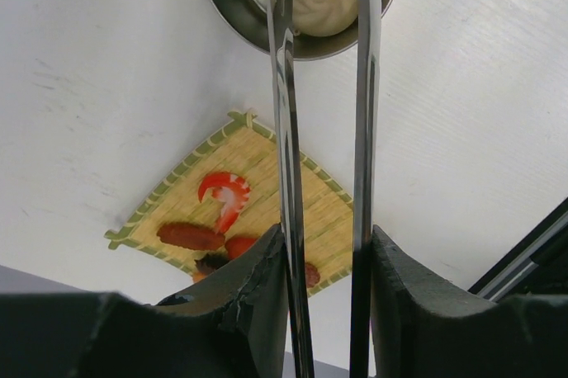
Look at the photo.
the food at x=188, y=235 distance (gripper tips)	10.4 inches
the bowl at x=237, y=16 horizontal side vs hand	left
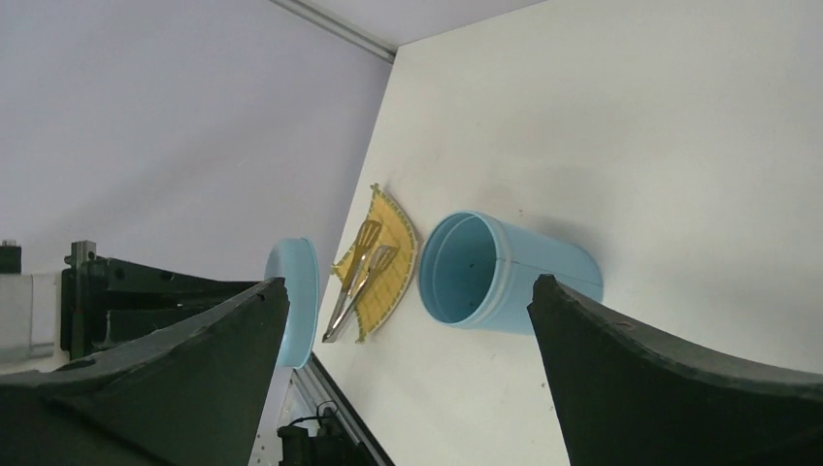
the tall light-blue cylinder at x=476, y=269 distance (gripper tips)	12.1 inches
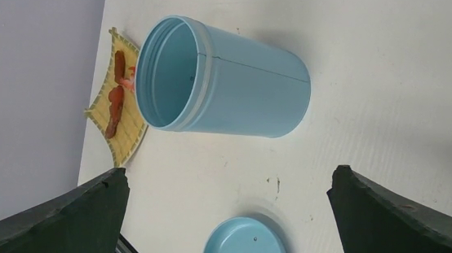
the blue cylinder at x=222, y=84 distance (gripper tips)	6.2 inches
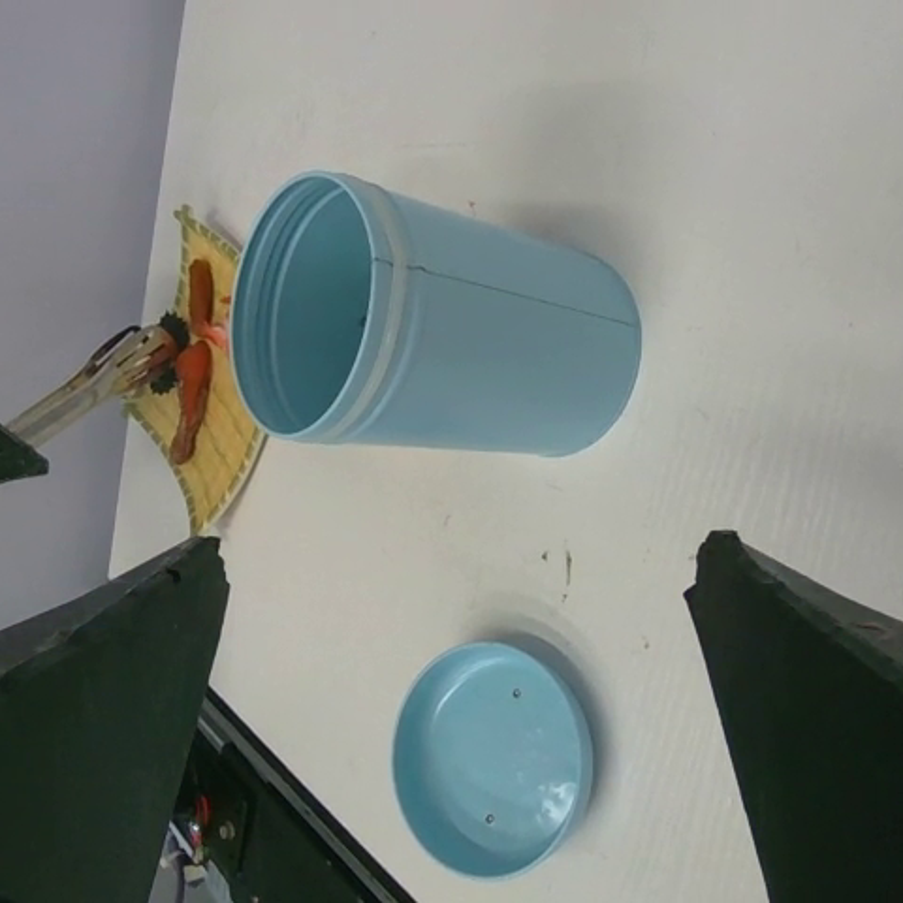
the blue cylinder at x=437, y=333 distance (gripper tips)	6.2 inches
